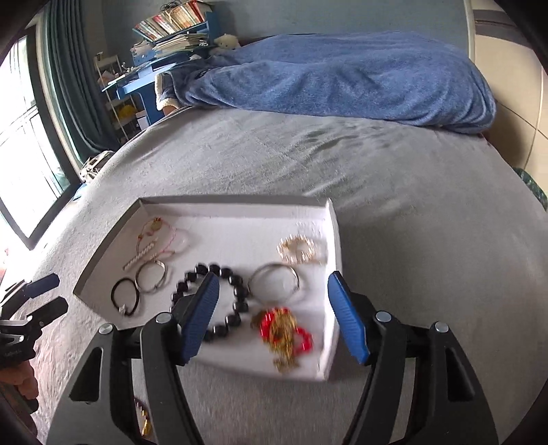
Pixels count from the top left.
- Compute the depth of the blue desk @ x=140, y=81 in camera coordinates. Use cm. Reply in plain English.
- From the look of it, the blue desk @ x=140, y=81 is 98.4 cm from the camera.
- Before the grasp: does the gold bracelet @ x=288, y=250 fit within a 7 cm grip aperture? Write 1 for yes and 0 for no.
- 1
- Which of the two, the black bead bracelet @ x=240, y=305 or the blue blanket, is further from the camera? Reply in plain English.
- As for the black bead bracelet @ x=240, y=305 and the blue blanket, the farther away is the blue blanket.
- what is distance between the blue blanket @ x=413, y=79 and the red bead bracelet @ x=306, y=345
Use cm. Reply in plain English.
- The Euclidean distance from the blue blanket @ x=413, y=79 to the red bead bracelet @ x=306, y=345 measures 78.3 cm.
